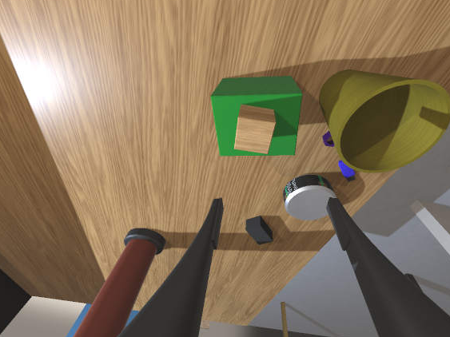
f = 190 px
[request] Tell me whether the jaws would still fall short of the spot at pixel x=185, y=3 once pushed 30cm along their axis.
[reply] no
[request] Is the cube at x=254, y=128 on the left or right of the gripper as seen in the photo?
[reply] I'd say left.
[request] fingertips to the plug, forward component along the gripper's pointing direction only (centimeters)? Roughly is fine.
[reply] About 16cm, forward only.
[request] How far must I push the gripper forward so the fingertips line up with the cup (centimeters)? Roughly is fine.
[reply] Approx. 12cm.
